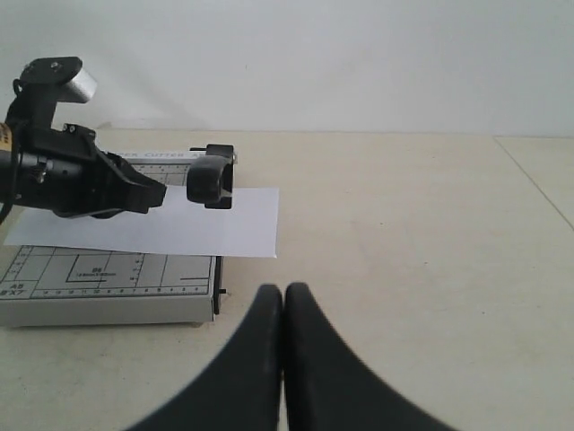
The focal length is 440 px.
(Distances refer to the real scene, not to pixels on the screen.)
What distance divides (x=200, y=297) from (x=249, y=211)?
137mm

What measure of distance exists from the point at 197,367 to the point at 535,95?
1.947 feet

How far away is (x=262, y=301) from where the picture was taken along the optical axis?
104 mm

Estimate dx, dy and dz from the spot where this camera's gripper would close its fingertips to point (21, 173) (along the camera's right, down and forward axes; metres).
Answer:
(-0.172, -0.047, 0.171)

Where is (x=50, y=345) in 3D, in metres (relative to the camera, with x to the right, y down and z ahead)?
(-0.193, 0.122, 0.367)

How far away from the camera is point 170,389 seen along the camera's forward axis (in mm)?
340

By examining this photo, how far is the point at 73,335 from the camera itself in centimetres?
37.6

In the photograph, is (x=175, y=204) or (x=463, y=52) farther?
(x=463, y=52)

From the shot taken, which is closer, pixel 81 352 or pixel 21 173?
pixel 21 173

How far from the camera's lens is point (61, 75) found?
12.18 inches

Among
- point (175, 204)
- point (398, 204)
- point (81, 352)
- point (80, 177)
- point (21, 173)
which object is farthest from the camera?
point (398, 204)

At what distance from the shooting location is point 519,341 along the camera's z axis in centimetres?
38.3

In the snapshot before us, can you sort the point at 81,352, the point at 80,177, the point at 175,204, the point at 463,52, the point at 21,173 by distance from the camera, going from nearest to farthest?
the point at 21,173 → the point at 80,177 → the point at 81,352 → the point at 175,204 → the point at 463,52

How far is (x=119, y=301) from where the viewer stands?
363 millimetres

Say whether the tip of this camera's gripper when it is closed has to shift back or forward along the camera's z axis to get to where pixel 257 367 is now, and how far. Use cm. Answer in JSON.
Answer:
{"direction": "back", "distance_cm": 4.3}

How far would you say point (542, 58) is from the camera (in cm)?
61.1

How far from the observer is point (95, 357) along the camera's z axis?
360 mm

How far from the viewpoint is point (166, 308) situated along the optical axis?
37.1 cm

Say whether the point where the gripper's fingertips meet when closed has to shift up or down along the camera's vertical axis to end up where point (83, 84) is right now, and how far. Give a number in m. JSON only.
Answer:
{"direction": "up", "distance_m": 0.111}

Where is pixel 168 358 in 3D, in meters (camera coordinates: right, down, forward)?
(-0.095, 0.131, 0.361)

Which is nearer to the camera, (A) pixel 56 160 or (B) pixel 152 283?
(A) pixel 56 160

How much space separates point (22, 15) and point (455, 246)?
0.597m

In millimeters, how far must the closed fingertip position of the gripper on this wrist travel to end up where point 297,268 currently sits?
328

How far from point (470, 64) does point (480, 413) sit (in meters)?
0.459

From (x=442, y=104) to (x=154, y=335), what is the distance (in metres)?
0.507

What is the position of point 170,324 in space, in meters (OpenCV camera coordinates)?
(-0.100, 0.111, 0.387)

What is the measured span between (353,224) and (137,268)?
240 mm
